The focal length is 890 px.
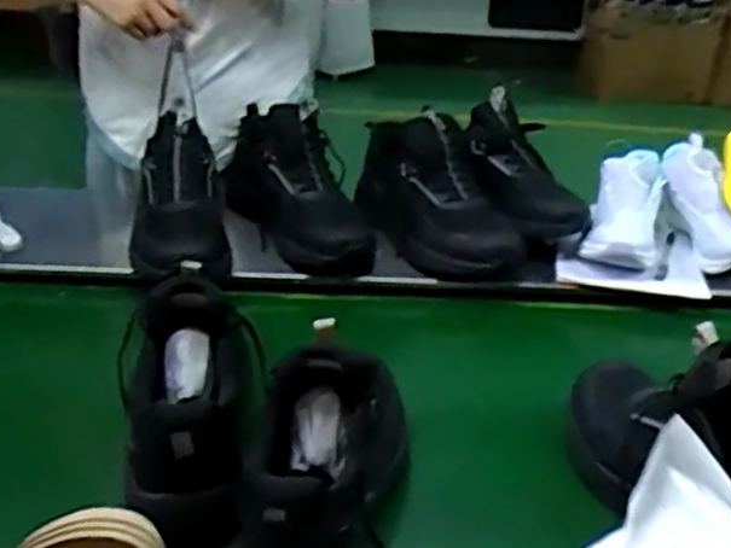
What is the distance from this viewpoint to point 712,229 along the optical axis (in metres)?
1.13

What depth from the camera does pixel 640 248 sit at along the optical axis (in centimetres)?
111.1

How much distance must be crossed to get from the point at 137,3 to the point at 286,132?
23.2 centimetres

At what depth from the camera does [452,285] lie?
1097mm

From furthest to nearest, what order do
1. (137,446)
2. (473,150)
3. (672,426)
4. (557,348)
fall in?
(473,150), (557,348), (137,446), (672,426)

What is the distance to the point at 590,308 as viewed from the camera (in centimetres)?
108.7

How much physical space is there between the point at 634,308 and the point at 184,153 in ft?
1.90

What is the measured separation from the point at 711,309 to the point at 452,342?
33.5cm

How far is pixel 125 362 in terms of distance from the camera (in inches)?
32.05

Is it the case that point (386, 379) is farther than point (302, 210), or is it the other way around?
point (302, 210)

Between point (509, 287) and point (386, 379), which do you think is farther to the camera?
point (509, 287)

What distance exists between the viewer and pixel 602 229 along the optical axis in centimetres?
113.2

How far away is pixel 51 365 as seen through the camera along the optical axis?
107.0cm

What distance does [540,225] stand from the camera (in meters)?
1.14

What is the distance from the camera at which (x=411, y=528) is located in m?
0.78

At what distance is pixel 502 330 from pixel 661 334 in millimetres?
185

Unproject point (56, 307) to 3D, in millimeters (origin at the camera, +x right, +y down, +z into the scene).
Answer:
(-372, 40, 1078)

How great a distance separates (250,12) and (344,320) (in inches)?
16.63

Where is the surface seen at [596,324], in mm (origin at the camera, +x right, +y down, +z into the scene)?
(277, 60, 1066)

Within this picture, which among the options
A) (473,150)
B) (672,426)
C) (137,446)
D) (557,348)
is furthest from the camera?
(473,150)

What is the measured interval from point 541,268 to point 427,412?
9.71 inches

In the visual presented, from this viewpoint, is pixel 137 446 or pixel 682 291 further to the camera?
pixel 682 291

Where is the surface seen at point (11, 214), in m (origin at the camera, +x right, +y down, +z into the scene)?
(-0.489, -0.083, 1.240)
